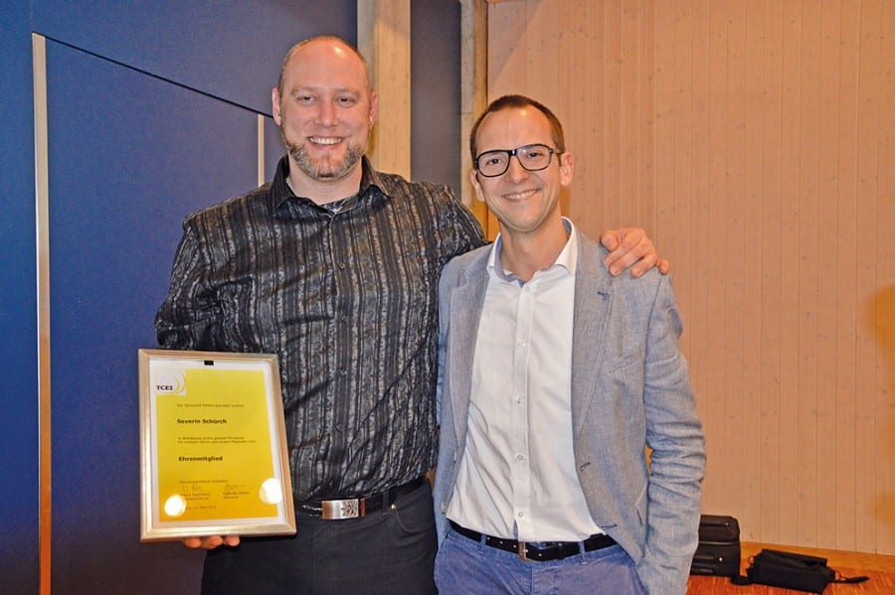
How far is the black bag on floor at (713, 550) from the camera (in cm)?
488.3
